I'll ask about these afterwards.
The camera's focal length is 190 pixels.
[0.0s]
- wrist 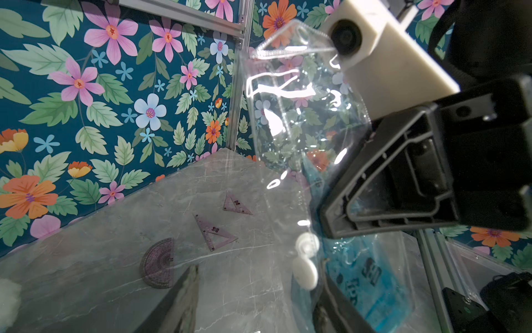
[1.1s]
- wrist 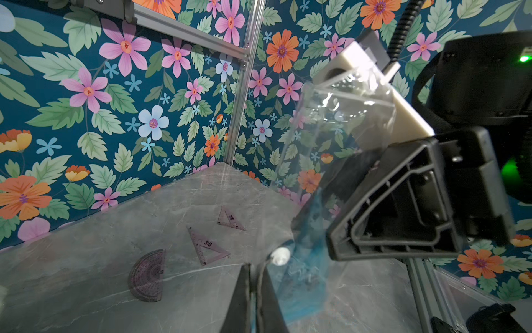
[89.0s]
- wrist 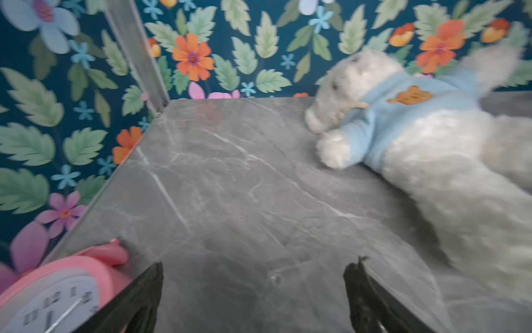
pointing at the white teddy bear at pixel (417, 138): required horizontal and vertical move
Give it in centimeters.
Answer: 16.3 cm right, then 2.8 cm up.
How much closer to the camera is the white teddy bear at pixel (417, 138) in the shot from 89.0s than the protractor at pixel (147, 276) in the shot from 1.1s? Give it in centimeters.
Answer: 16.0 cm.
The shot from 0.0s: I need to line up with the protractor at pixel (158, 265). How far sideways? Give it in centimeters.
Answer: 18.9 cm left.
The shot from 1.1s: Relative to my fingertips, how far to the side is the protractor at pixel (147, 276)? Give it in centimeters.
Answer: 20.5 cm left.
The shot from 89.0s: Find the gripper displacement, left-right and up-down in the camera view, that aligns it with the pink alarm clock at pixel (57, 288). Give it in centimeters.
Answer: 15.9 cm left, then 5.9 cm down.
